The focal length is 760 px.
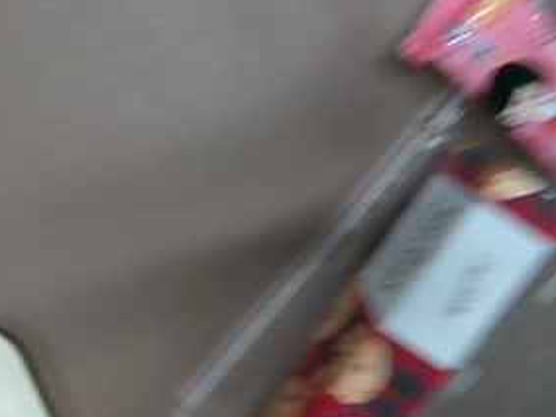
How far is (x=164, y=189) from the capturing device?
46.2 centimetres

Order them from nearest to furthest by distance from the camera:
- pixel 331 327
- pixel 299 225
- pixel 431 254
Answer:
pixel 431 254
pixel 331 327
pixel 299 225

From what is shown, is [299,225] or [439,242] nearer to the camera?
[439,242]

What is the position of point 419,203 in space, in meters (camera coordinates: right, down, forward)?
(0.074, -0.003, 0.414)

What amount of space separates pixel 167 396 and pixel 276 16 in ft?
0.811

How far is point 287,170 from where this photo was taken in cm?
46.0

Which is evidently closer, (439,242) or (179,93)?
(439,242)

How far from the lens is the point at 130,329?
18.82 inches

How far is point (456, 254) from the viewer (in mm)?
355

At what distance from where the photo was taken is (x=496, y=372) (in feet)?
1.584

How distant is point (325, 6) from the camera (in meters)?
0.443

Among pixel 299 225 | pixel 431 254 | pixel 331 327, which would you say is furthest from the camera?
pixel 299 225

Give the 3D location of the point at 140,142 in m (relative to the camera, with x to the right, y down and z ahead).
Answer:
(-0.084, -0.040, 0.456)

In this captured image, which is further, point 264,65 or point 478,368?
point 478,368

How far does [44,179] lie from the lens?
1.509 ft

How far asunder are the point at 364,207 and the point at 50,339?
21.7 centimetres

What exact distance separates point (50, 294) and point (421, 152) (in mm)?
246

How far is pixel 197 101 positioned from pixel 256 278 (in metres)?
0.115

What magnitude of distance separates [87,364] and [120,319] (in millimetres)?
39

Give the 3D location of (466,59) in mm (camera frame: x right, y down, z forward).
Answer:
(91, -73, 384)

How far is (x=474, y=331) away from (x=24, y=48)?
0.983ft

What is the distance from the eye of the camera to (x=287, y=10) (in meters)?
0.443

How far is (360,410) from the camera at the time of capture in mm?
369
